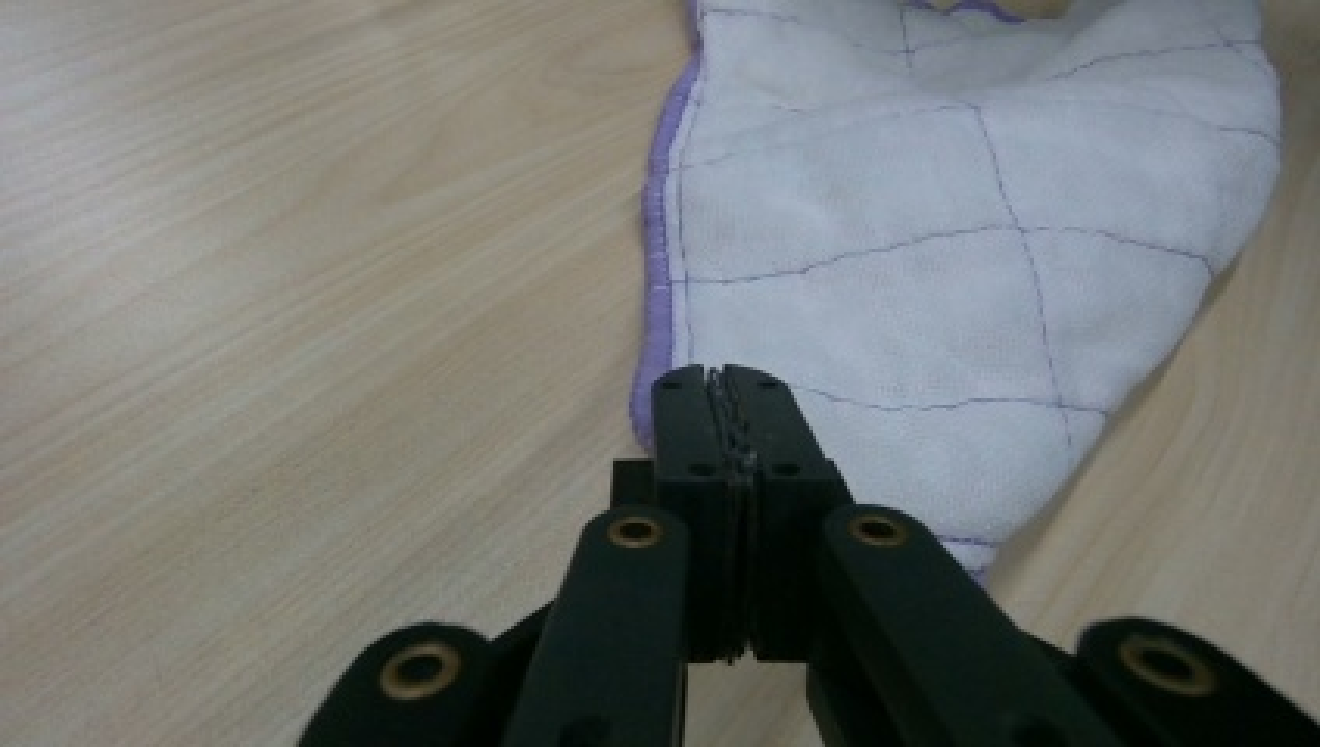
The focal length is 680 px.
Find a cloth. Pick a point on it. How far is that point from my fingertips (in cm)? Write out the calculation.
Where the fingertips would meet: at (721, 412), depth ≈ 11.2 cm
Cloth: at (960, 188), depth ≈ 18.1 cm
Forward = object depth - fingertip depth = 18.1 - 11.2 = 6.9 cm
Right of the fingertips ≈ 7.1 cm
Down from the fingertips ≈ -5.6 cm
Straight-line distance = √(forward² + right² + down²) = √(6.9² + 7.1² + (-5.6)²) = 11.4 cm
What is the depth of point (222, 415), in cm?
14.1
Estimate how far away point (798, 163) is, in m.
0.193
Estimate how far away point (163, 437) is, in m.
0.137
